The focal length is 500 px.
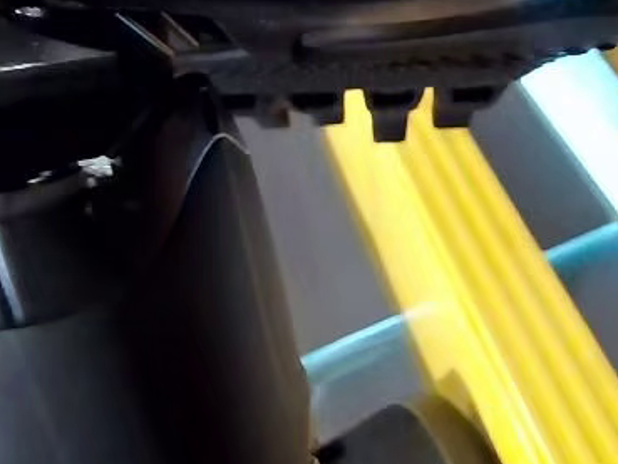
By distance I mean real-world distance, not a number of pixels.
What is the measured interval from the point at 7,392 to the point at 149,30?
1.90 inches

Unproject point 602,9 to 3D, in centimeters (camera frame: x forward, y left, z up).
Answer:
(6.0, -3.6, 2.7)

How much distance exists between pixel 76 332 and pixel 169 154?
2.3 cm

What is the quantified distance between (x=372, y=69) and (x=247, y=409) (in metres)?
0.054

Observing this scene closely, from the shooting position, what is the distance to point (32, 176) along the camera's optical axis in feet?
0.202

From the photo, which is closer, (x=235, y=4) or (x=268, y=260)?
(x=235, y=4)

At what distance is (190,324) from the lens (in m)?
0.068

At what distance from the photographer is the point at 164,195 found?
62 millimetres

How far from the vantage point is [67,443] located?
0.220 feet

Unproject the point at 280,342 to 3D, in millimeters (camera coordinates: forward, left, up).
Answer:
(88, 5, -18)

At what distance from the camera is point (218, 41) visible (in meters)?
0.065

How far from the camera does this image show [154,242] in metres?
0.062

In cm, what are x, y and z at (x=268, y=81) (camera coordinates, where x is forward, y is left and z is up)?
(7.3, 0.6, 2.2)

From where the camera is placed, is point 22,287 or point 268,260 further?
point 268,260

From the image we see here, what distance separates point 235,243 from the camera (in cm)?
7.6

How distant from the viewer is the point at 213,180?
0.071m

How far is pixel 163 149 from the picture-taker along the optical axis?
2.44 inches

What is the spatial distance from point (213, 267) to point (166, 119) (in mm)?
21

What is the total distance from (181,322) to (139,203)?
17 millimetres

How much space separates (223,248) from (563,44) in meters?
0.055
